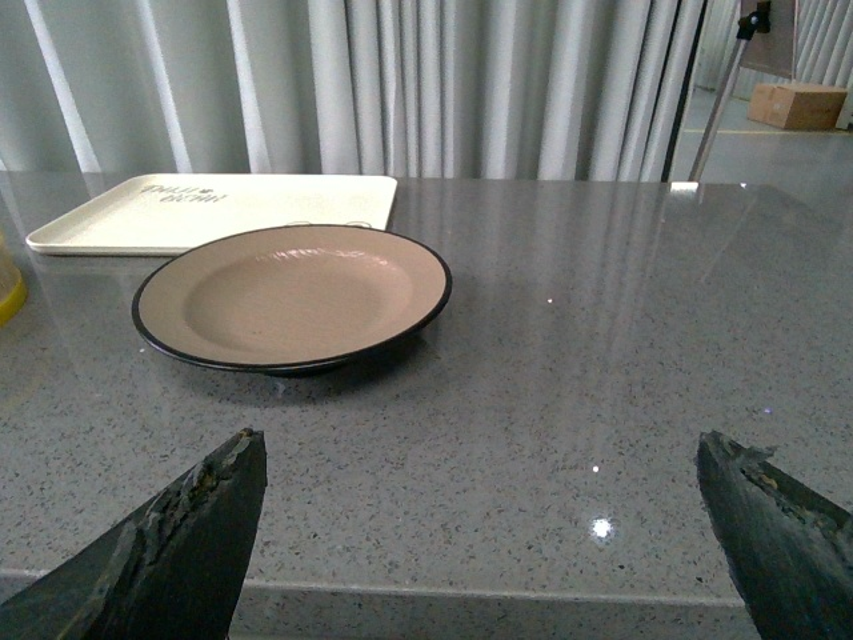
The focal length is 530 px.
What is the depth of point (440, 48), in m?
0.710
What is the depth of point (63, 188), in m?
0.741
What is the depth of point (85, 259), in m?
0.539
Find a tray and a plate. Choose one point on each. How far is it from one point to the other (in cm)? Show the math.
Tray: at (157, 214), depth ~ 64.8 cm
Plate: at (285, 300), depth ~ 42.0 cm
Gap across the image ~ 24.8 cm
Depth gap = 64.8 - 42.0 = 22.8 cm
Distance = sqrt(gap across the image**2 + depth gap**2) = sqrt(24.8**2 + 22.8**2) = 33.7 cm
